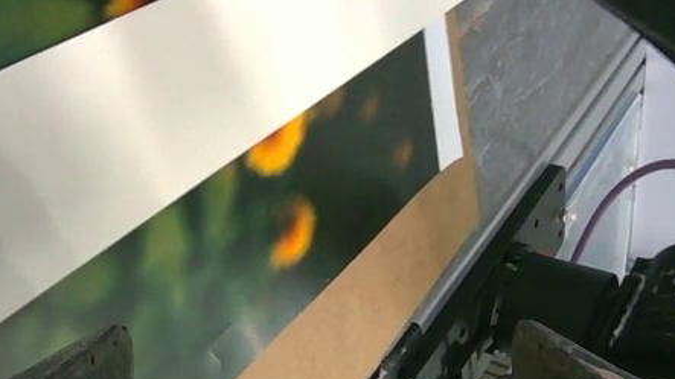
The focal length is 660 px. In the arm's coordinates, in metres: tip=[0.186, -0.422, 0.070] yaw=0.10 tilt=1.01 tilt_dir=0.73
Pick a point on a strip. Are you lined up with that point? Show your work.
Strip: pixel (23, 163)
Spot straight below the gripper: (148, 278)
Error right in the image ≈ -0.031 m
Error up in the image ≈ 0.038 m
Image right, in the arm's axes = (cos(yaw), sin(yaw)) = (cos(0.10), sin(0.10)) = (0.995, 0.100)
Image up, in the arm's axes = (-sin(yaw), cos(yaw)) = (-0.100, 0.995)
Move = error right × image right + error up × image up = -0.031 × (0.995, 0.100) + 0.038 × (-0.100, 0.995) = (-0.035, 0.035) m
New position = tip + move = (0.186, -0.422) + (-0.035, 0.035) = (0.151, -0.387) m
Distance to move = √((-0.035)² + 0.035²) = 0.049 m
Lined up (within 0.02 m)? 0.049 ≥ 0.02, so no
